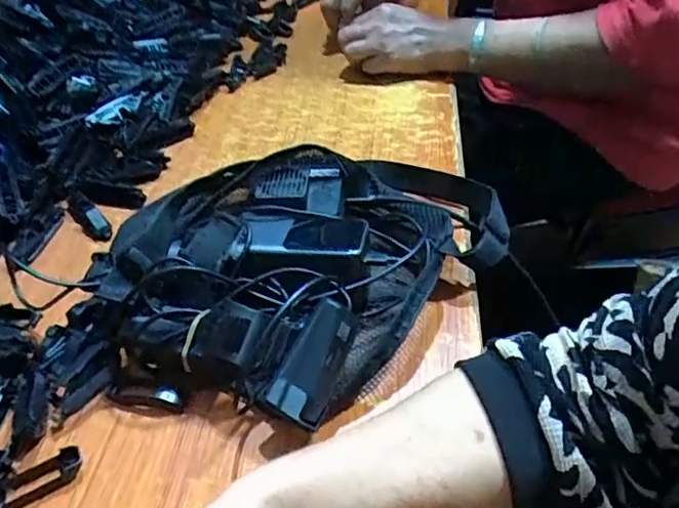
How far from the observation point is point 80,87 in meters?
0.647

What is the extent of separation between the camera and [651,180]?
33.97 inches

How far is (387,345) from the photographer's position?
0.368m

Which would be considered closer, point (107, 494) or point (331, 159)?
point (107, 494)

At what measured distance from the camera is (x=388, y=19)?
684 mm

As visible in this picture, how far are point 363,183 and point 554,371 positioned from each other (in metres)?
0.246

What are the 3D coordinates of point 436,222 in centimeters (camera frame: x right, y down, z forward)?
(7.6, -2.4, 45.5)

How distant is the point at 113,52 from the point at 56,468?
0.508 m

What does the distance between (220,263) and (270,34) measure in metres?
0.540

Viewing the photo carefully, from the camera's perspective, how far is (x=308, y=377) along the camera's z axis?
1.206 ft

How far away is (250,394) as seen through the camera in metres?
0.374

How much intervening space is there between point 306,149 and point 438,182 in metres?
0.121

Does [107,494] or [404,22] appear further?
[404,22]

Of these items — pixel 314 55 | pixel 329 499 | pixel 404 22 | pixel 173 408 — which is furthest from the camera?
pixel 314 55

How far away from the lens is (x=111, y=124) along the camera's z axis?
2.021ft

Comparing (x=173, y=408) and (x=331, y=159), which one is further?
(x=331, y=159)

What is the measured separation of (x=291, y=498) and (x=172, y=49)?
632 millimetres

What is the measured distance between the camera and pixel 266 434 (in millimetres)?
363

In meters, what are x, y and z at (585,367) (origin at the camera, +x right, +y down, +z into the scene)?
(0.127, 0.059, 0.301)

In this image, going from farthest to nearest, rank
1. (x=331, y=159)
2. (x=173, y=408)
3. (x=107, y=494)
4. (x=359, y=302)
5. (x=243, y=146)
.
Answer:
(x=243, y=146), (x=331, y=159), (x=359, y=302), (x=173, y=408), (x=107, y=494)

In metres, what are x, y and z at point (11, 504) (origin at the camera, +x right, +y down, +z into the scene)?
(-0.190, 0.145, 0.337)

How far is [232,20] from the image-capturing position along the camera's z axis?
0.851 meters

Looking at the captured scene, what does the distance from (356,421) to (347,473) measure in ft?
0.283
